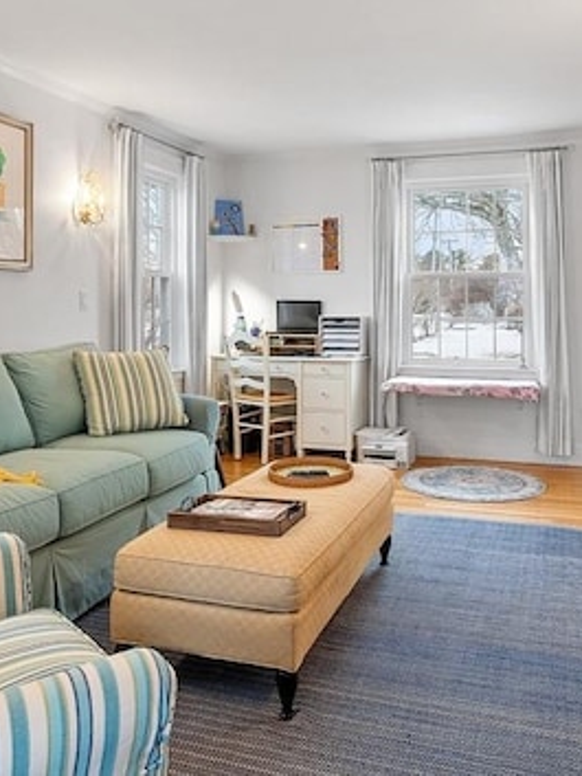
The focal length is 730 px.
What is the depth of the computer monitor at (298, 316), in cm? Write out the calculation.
Opposite edges: (275, 313), (322, 313)
Real size ≈ 36.0 cm
Size in the image = 322 − 275 = 47 px
Depth = focal length × real size / size in the image = 730 × 36.0 / 47 = 559.1 cm
